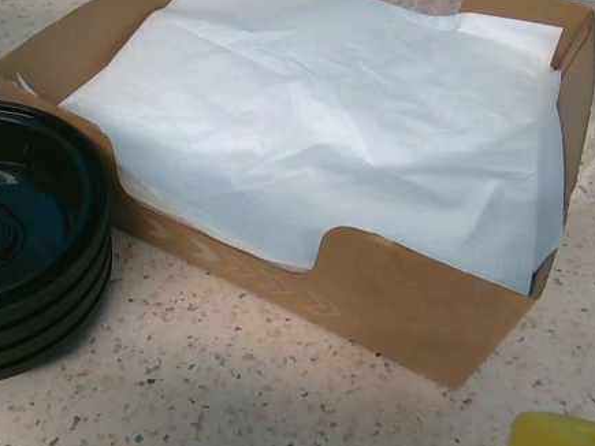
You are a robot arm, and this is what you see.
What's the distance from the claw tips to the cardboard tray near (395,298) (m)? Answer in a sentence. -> The gap from the gripper tips to the cardboard tray near (395,298) is around 0.094 m.
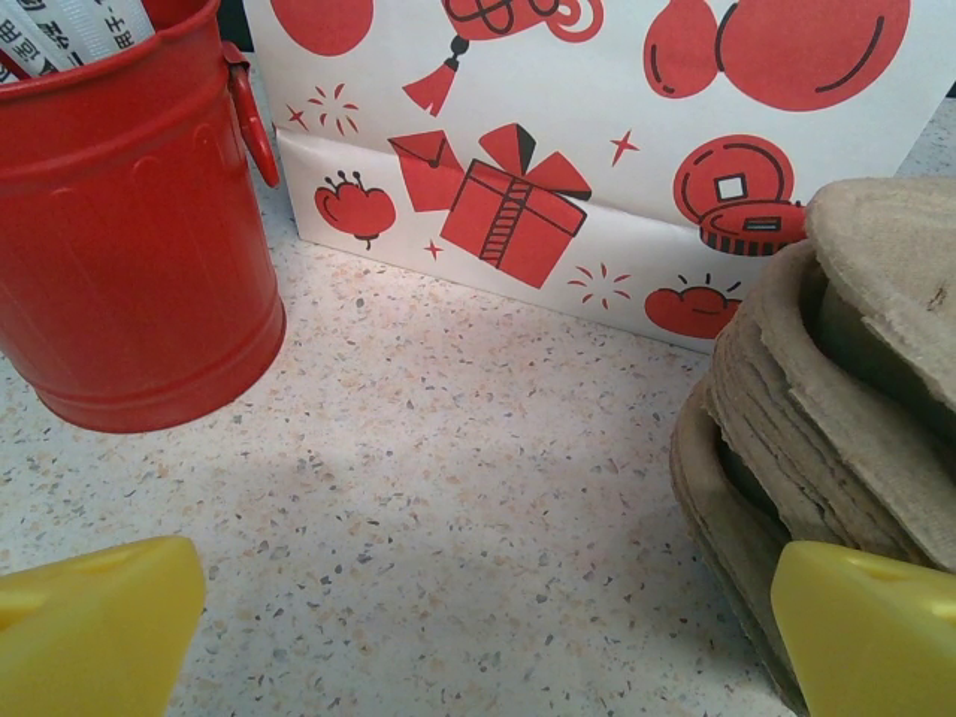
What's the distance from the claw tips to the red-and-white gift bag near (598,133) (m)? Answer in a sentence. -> The gap from the gripper tips to the red-and-white gift bag near (598,133) is around 0.144 m.
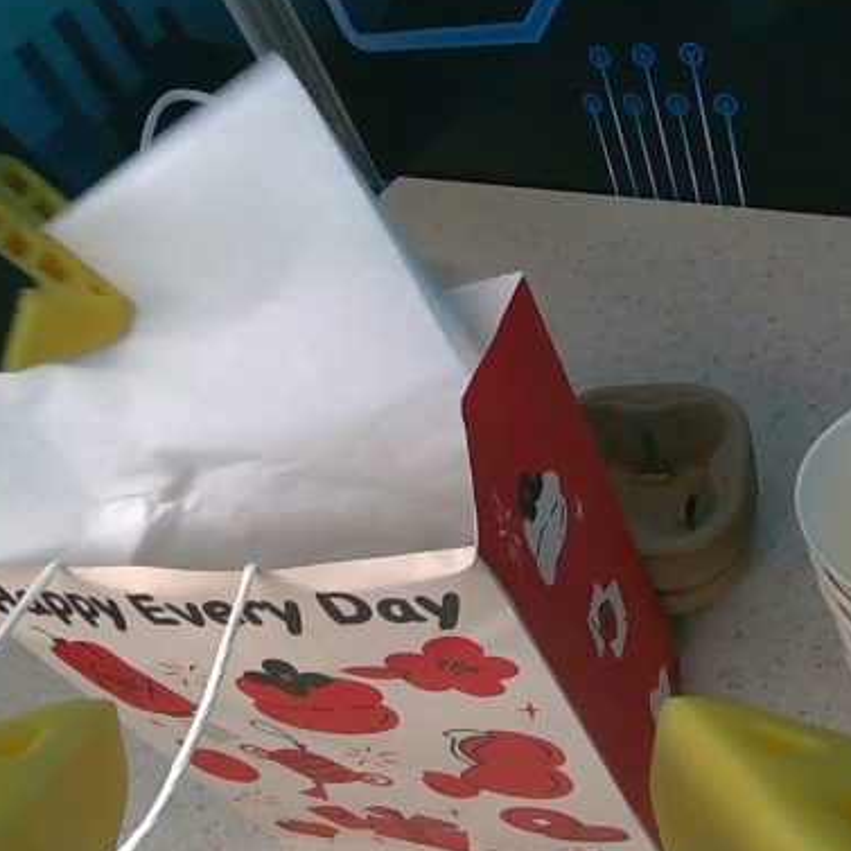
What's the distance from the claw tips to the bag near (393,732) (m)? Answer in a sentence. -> The gap from the gripper tips to the bag near (393,732) is around 0.235 m.
